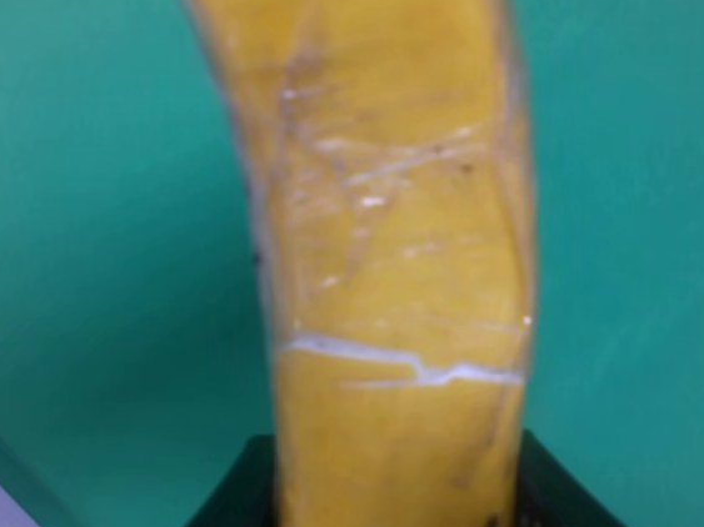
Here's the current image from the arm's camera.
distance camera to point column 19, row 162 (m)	0.29
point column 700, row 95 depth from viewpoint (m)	0.30
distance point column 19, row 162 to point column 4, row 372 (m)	0.08
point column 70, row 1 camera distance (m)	0.29
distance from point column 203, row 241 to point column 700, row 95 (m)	0.20
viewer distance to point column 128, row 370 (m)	0.31
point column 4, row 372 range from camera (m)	0.30
